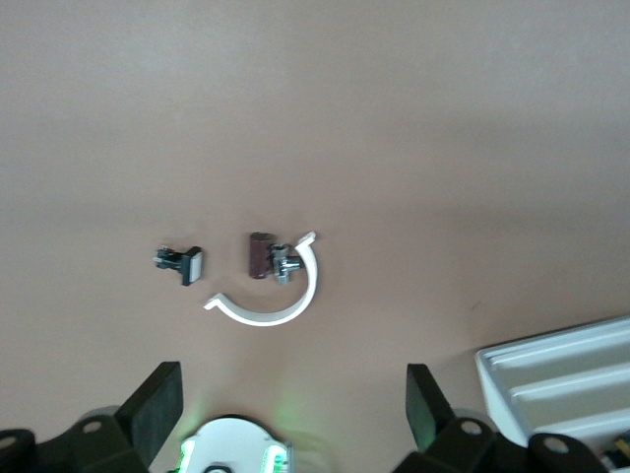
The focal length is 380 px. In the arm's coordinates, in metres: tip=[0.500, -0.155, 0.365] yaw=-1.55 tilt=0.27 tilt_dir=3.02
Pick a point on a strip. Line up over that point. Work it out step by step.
Strip: pixel (271, 313)
Spot straight below the gripper: (321, 189)
Gap right in the image ≈ -0.079 m
Gap up in the image ≈ -0.195 m
Image right, in the arm's axes = (cos(yaw), sin(yaw)) = (cos(-1.55), sin(-1.55)) = (0.021, -1.000)
Image up, in the arm's axes = (-sin(yaw), cos(yaw)) = (1.000, 0.021)
Move = gap right · image right + gap up · image up = -0.079 · (0.021, -1.000) + (-0.195) · (1.000, 0.021) = (-0.197, 0.075) m
Target = tip + move = (0.500, -0.155) + (-0.197, 0.075) = (0.303, -0.080) m
Length of the move = √((-0.197)² + 0.075²) = 0.211 m
Lined up before the move (within 0.02 m)? 0.211 ≥ 0.02, so no
